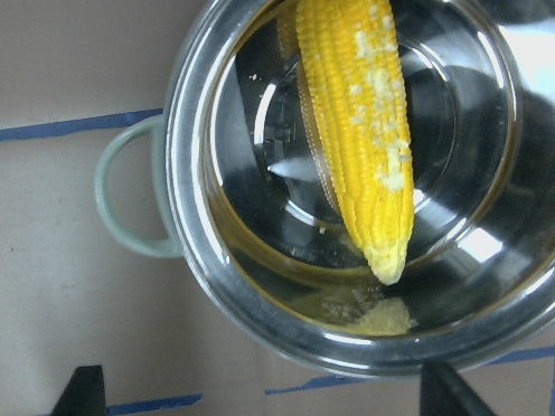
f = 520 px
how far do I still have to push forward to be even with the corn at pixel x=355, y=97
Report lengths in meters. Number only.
0.120

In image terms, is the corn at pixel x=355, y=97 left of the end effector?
no

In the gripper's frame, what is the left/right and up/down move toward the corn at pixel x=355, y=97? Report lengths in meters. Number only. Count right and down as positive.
[0.058, -0.092]

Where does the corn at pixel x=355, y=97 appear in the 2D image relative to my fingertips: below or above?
above

